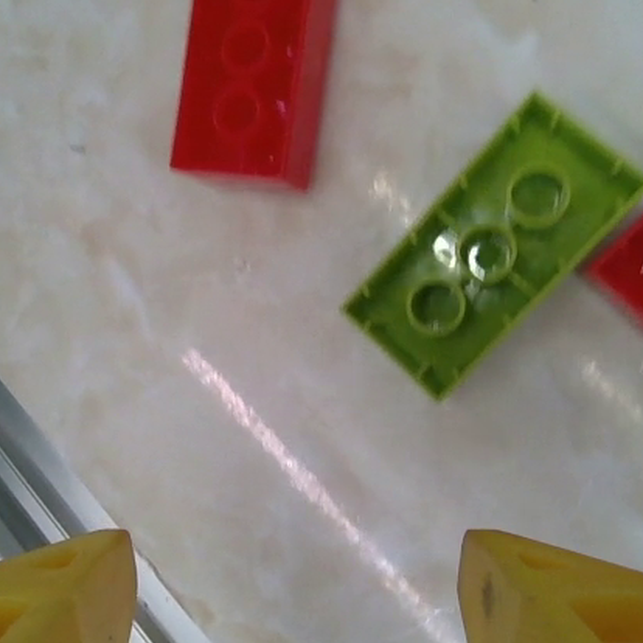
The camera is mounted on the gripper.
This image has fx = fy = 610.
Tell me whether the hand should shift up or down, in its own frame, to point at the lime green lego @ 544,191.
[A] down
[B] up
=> B
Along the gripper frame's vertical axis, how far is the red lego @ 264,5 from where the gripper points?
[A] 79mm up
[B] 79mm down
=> A
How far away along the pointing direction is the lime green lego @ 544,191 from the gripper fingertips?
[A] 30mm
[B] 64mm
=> B
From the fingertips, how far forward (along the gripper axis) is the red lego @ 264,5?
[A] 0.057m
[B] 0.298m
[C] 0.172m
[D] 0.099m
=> D
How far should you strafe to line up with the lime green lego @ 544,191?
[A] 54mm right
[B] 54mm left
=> A
